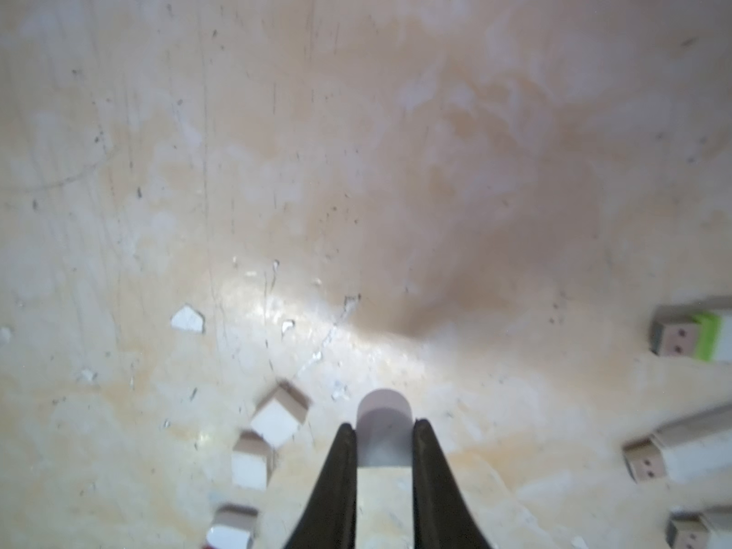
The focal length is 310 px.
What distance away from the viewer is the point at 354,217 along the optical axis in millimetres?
108

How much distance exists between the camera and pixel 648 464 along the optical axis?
0.400 feet

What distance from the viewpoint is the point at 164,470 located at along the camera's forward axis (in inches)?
6.04

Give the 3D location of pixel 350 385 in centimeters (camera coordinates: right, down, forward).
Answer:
(-0.6, 4.3, 12.9)

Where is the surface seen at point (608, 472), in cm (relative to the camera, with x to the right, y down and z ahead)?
(10.6, 8.0, 13.1)

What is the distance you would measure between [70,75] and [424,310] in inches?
5.52

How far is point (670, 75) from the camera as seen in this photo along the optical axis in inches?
3.37

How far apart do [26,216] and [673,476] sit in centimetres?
26.8

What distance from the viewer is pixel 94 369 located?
0.456 ft

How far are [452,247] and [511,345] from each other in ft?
0.143

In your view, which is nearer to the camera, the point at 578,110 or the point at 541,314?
the point at 578,110

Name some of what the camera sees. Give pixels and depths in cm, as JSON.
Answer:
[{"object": "tabletop", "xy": [379, 143], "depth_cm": 10.0}, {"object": "loose covers", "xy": [277, 422], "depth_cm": 13.0}, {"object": "pale cover", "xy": [384, 405], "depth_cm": 8.9}]

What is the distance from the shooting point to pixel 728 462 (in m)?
0.115

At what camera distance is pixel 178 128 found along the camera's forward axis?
105 millimetres

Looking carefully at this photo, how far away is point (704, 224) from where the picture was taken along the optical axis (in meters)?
0.097

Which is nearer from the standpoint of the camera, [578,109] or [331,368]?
[578,109]

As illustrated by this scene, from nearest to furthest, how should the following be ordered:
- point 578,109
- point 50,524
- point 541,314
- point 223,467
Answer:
1. point 578,109
2. point 541,314
3. point 223,467
4. point 50,524

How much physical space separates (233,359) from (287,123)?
0.293ft
